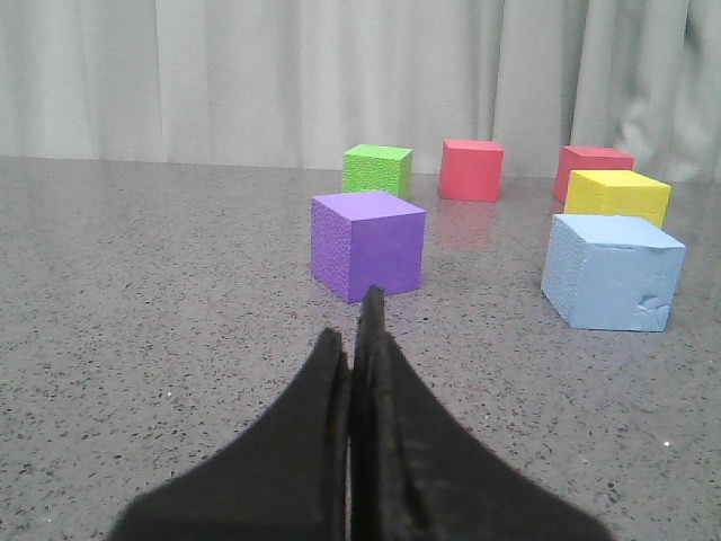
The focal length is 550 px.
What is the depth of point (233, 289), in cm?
38.4
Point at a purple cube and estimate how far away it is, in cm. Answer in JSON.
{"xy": [366, 233], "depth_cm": 36.0}
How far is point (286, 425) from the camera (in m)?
0.07
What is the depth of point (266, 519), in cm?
5.1
